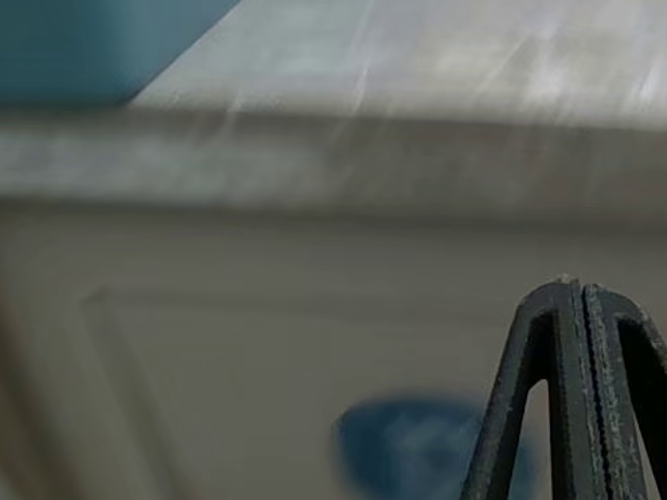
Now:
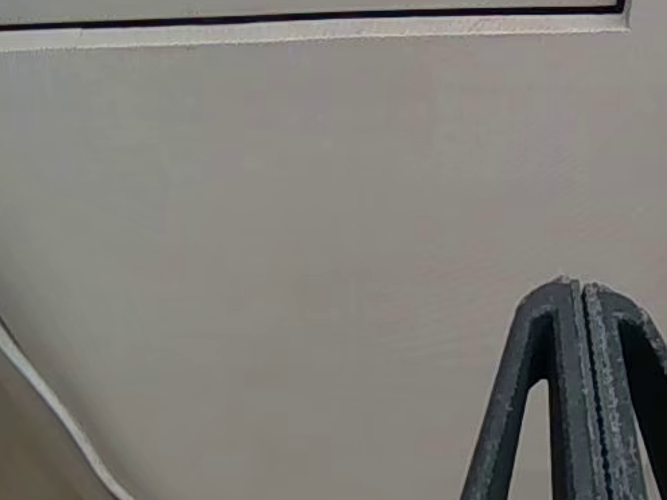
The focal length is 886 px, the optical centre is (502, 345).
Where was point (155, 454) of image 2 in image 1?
out of view
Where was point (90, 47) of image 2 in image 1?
out of view
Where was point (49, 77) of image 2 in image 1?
out of view
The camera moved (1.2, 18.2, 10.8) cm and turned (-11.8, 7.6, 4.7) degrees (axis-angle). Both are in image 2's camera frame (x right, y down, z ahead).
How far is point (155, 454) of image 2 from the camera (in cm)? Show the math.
In image 1: out of view, so can't triangulate
Depth by eye ≈ 63.3 cm
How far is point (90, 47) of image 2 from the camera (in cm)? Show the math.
In image 1: out of view, so can't triangulate
Depth by eye ≈ 38.6 cm
